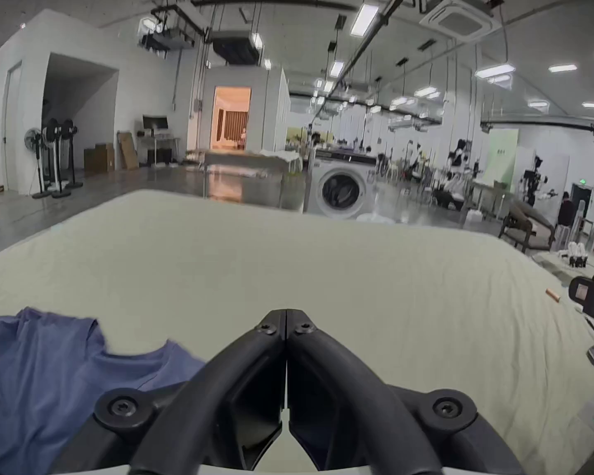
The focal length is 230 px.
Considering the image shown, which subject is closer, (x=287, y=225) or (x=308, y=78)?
(x=287, y=225)

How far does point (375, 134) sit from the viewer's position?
7.29 metres

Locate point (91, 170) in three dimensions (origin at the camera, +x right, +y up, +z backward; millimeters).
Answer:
(-4594, 1364, -3727)

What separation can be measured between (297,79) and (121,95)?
21.054ft

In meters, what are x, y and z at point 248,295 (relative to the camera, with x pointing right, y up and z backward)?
(-0.099, -0.121, -0.468)

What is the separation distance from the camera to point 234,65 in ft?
17.93

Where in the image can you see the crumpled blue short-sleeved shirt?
(34, 372)

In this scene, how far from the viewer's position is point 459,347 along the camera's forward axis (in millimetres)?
361

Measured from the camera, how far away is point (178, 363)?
281 millimetres

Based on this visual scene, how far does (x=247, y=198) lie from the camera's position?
3.28 metres

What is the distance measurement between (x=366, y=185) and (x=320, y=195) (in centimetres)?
44.8

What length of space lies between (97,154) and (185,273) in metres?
5.44

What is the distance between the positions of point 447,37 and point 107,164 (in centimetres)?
1030.3

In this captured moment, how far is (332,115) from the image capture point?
7.25 metres

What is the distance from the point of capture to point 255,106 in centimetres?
604.2

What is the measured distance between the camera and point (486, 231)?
3206 mm

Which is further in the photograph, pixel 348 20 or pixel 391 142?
pixel 391 142

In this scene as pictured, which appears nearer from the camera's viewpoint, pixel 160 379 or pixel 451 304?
pixel 160 379
